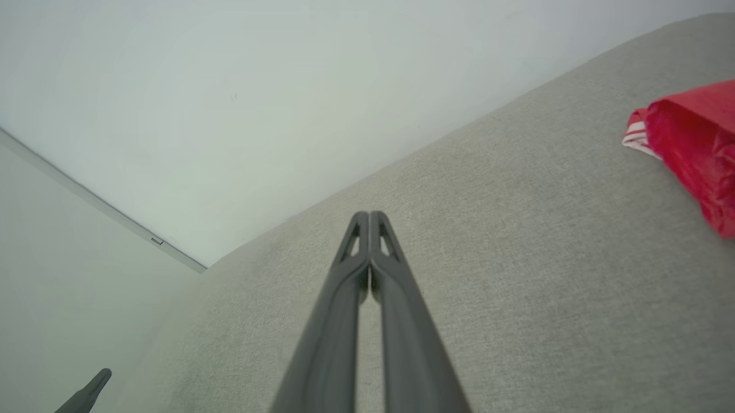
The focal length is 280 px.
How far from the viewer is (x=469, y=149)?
0.372 metres

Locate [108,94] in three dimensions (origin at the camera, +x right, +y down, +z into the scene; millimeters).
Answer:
(-649, -275, 677)

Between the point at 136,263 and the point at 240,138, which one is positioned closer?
the point at 240,138

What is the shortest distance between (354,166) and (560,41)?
1.565 ft

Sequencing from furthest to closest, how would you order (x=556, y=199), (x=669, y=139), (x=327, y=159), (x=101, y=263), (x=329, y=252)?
(x=101, y=263) > (x=327, y=159) > (x=329, y=252) > (x=556, y=199) > (x=669, y=139)

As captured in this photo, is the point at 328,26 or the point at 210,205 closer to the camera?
the point at 328,26

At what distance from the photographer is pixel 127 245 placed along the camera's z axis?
0.939 m

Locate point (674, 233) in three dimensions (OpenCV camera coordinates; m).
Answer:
(0.198, 0.020, 0.171)

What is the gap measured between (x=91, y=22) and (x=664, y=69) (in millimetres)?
991

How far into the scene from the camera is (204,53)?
0.588 meters

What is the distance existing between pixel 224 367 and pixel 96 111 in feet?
2.586

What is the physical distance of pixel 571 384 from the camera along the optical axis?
15.6cm

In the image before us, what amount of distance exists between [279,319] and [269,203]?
1.723 feet

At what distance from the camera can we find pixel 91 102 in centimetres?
69.8

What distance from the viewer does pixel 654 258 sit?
16.9 centimetres

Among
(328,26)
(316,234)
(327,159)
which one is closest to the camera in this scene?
(316,234)

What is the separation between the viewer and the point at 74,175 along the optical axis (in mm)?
874

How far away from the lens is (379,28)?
517 millimetres

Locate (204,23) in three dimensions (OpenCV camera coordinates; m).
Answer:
(-0.326, -0.365, 0.552)

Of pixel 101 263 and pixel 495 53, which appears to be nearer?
pixel 495 53

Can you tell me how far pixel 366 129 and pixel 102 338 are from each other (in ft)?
3.252

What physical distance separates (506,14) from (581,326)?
20.47 inches

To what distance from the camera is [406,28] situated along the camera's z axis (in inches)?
20.14
